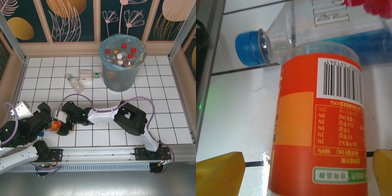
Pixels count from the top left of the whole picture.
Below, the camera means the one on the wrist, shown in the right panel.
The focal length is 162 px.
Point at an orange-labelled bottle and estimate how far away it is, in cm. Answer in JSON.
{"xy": [316, 135], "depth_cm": 7.8}
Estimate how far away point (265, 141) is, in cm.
14.5
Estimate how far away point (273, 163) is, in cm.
8.6
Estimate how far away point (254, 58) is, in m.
0.140
